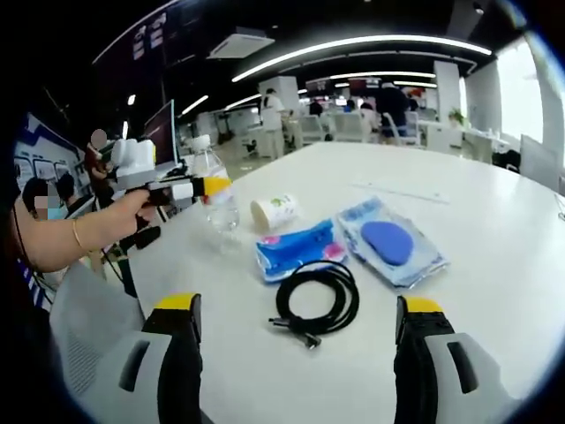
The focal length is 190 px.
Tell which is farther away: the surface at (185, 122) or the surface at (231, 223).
The surface at (185, 122).

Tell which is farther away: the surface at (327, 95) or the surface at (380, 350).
The surface at (327, 95).

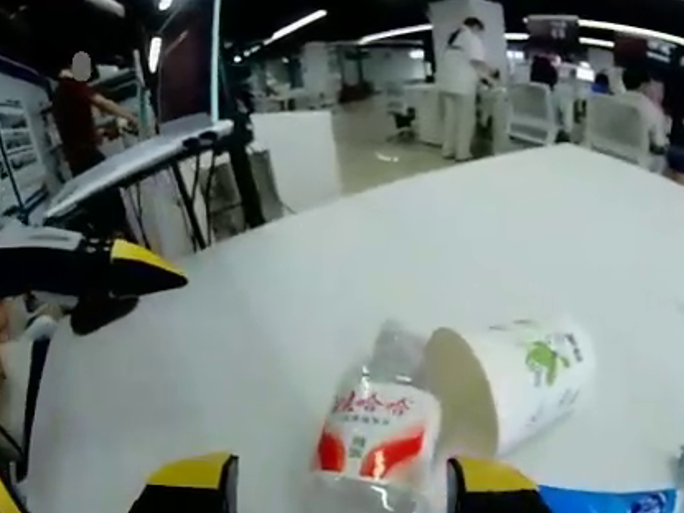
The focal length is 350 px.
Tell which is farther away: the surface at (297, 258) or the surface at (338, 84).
The surface at (338, 84).

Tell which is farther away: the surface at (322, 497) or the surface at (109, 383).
The surface at (109, 383).

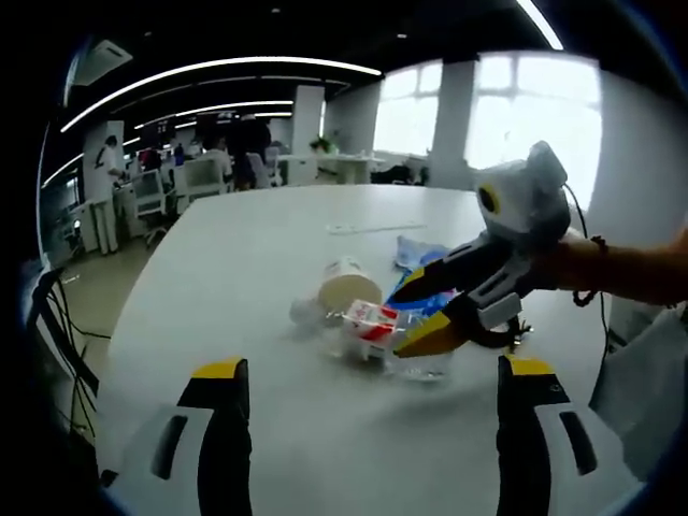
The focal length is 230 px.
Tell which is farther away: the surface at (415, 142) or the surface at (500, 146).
The surface at (415, 142).

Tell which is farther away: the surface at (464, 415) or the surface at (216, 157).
The surface at (216, 157).

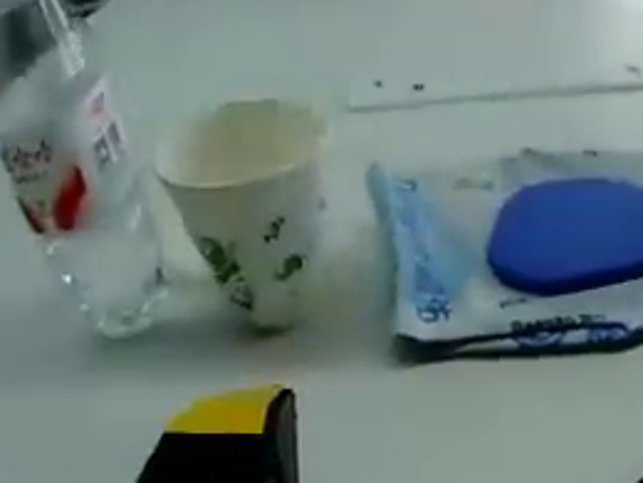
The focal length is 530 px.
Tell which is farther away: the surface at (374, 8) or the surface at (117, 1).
The surface at (117, 1).

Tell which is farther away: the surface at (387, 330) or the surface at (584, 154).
The surface at (584, 154).

